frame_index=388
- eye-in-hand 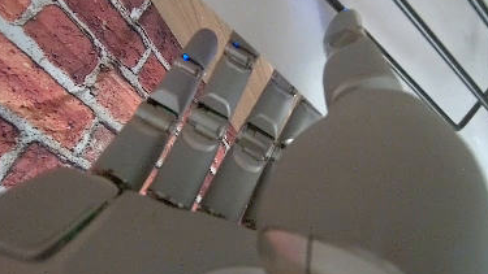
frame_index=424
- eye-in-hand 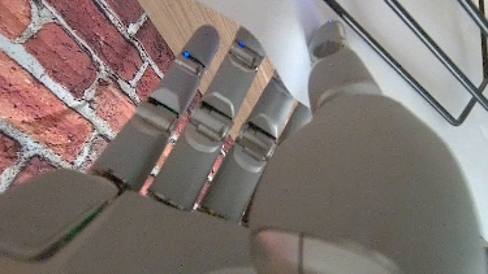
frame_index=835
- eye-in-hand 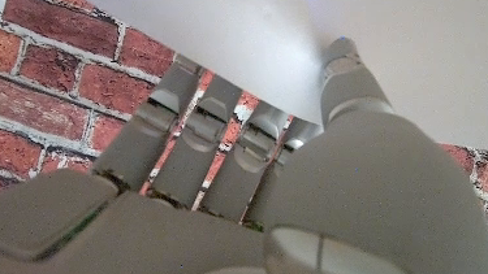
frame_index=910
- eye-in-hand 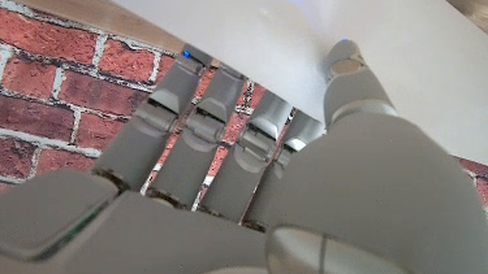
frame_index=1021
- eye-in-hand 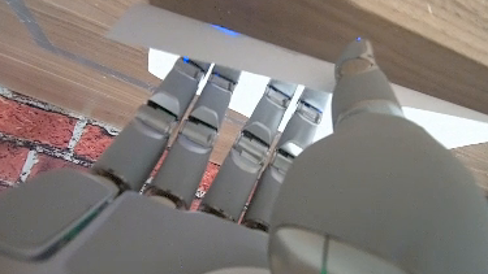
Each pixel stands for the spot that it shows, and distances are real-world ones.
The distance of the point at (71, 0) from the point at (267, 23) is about 15.5 cm.
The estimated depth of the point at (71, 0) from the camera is 22.8 cm.
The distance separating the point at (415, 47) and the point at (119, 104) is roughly 37.7 cm.
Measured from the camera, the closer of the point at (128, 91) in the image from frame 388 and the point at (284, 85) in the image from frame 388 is the point at (284, 85) in the image from frame 388.
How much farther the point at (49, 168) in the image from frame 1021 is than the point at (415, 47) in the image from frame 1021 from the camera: 35.3 cm.
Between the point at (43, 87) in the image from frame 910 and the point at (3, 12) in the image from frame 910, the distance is 13.5 cm.
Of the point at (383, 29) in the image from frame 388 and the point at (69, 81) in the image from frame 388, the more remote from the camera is the point at (69, 81) in the image from frame 388.
